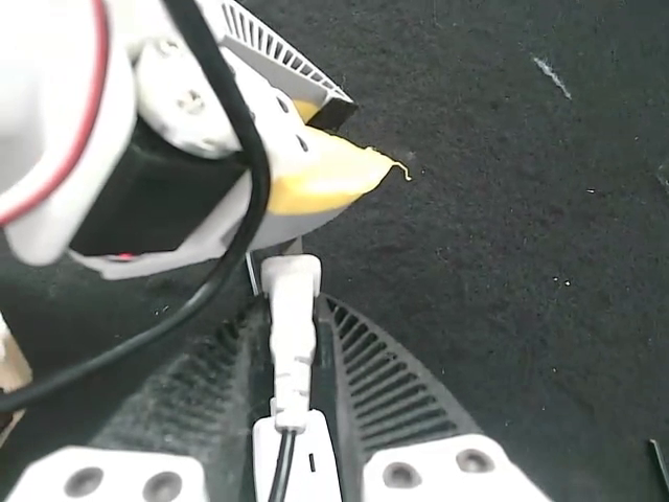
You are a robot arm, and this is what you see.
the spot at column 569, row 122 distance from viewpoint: 281 millimeters.
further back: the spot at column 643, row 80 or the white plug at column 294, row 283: The spot at column 643, row 80.
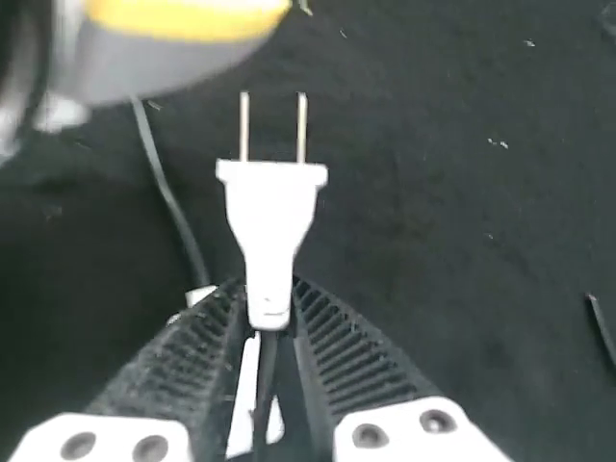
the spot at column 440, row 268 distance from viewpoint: 189 millimeters.
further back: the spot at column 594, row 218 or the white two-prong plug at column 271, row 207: The spot at column 594, row 218.
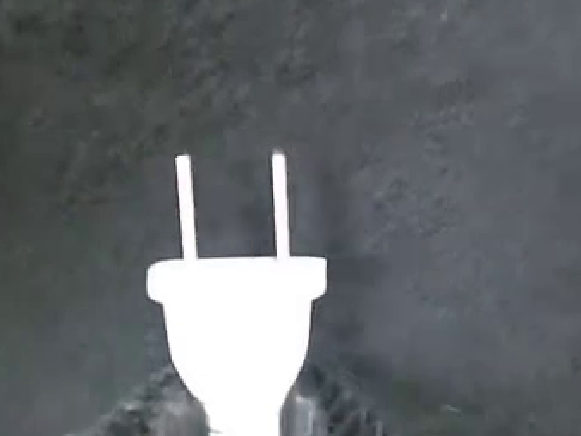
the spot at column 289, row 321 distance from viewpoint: 112 millimeters.
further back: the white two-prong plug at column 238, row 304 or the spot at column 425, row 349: The spot at column 425, row 349.
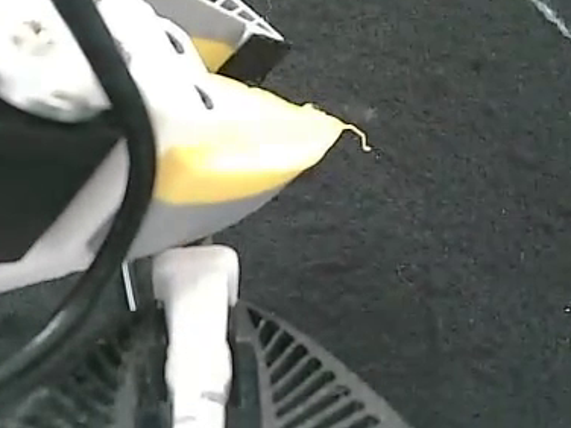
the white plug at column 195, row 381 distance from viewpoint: 115 millimeters.
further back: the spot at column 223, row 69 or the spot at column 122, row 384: The spot at column 223, row 69.
